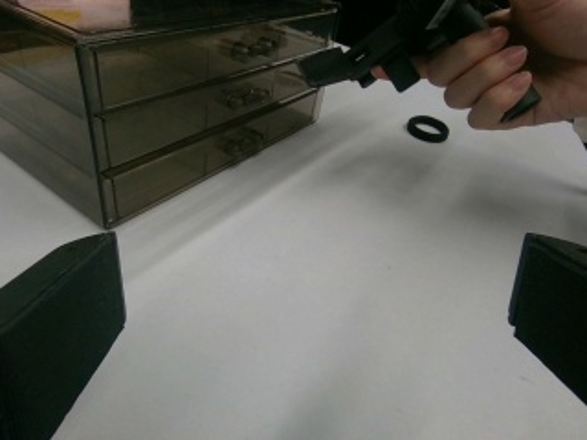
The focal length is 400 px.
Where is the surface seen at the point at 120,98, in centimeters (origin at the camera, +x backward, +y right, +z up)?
(-19.7, -8.8, 6.2)

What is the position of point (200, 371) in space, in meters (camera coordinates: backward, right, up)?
(-0.174, -0.041, -0.067)

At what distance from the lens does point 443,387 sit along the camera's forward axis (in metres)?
0.190

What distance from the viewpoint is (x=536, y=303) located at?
0.241 ft

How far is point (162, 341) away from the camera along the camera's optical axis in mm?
181

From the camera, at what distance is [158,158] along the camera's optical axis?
236 mm

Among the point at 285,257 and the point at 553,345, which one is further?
the point at 285,257

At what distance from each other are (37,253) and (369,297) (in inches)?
7.18

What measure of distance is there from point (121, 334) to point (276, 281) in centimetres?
8.3

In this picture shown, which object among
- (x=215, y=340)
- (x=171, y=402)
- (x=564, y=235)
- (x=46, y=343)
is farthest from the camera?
(x=564, y=235)

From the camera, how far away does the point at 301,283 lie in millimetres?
226

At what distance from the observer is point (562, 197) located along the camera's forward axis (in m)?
0.356

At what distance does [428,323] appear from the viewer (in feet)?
0.718

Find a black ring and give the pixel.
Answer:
(426, 129)

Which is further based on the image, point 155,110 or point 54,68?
point 155,110

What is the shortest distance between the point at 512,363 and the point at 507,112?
0.145 m

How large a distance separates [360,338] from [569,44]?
20.6 cm

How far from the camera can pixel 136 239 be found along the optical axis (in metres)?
0.228
